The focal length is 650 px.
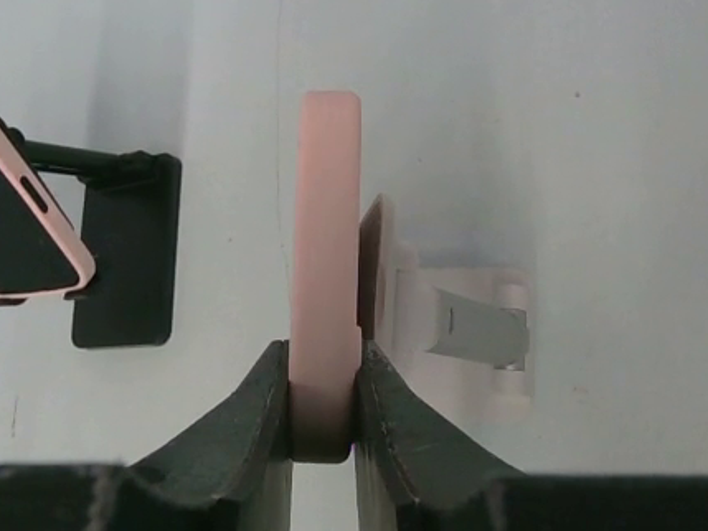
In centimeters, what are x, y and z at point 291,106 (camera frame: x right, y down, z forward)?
(-3.5, -8.8, 36.0)

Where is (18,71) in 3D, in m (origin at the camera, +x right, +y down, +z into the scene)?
(-0.251, -0.145, 0.475)

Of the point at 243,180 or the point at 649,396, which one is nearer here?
the point at 649,396

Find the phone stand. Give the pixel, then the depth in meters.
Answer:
[462, 322], 0.216 meters

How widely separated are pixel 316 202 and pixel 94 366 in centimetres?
29.3

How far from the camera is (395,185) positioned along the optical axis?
1.053 ft

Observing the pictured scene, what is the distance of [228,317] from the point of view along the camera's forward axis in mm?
344

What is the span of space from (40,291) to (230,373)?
103 millimetres

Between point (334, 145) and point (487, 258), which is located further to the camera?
point (487, 258)

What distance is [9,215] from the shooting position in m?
0.28

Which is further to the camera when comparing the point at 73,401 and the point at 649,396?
the point at 73,401

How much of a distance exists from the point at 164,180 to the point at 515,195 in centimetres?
20.3

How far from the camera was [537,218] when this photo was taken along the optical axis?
0.29 m

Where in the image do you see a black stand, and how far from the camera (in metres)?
(124,272), 0.373 metres

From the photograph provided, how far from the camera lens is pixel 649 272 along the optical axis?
26.4 cm

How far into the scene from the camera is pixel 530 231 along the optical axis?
0.943 ft

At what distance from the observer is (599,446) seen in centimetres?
25.6

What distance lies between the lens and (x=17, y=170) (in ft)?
0.89

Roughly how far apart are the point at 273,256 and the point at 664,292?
18.5 centimetres
